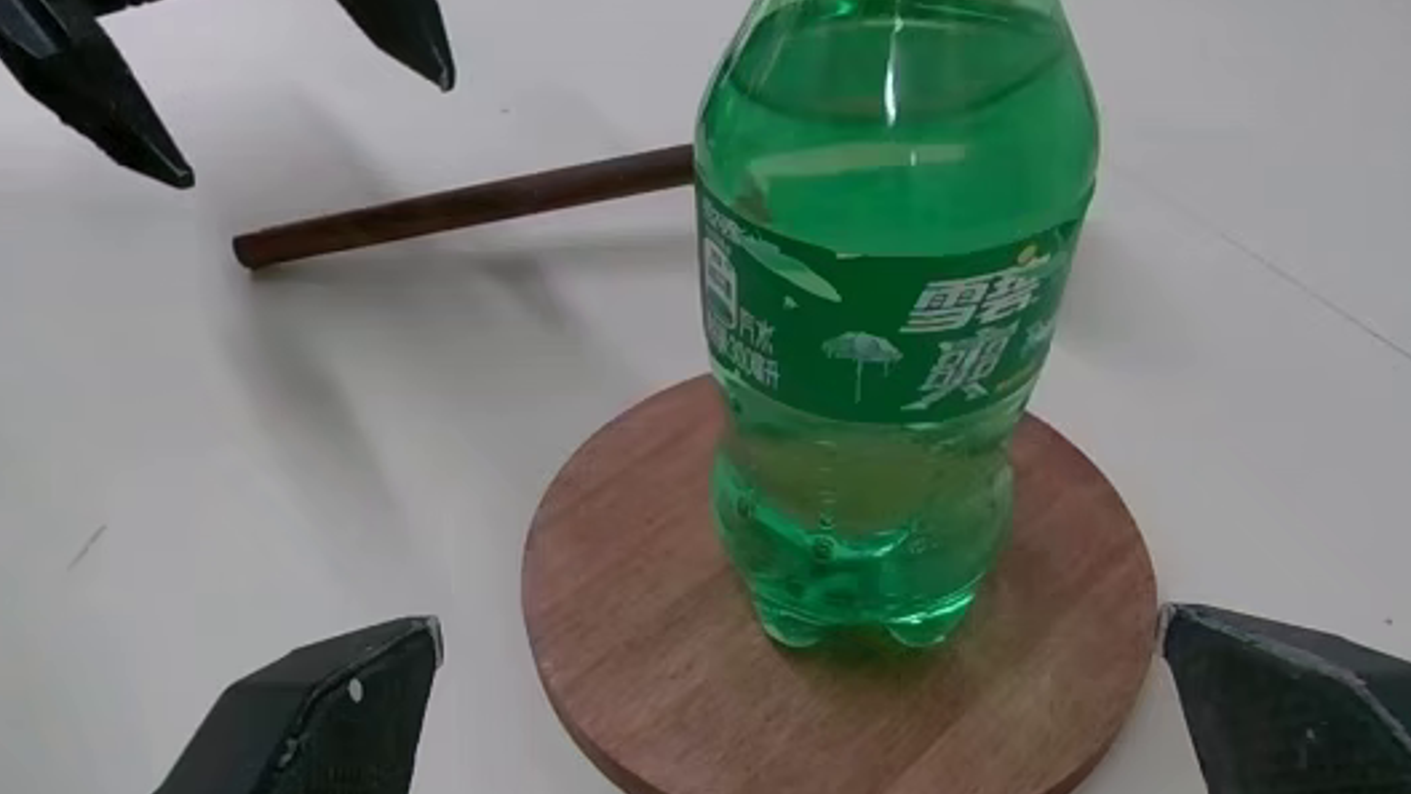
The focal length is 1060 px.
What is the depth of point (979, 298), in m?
0.148
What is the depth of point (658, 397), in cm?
27.6
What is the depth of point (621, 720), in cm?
21.4
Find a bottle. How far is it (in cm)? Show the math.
Pixel: (891, 311)
Edge pixels: (701, 279), (1064, 279)
Apparent size = 1064 - 701 = 363 px
Real size ≈ 5.4 cm
Depth = focal length * real size / apparent size = 1060 * 5.4 / 363 = 15.8 cm
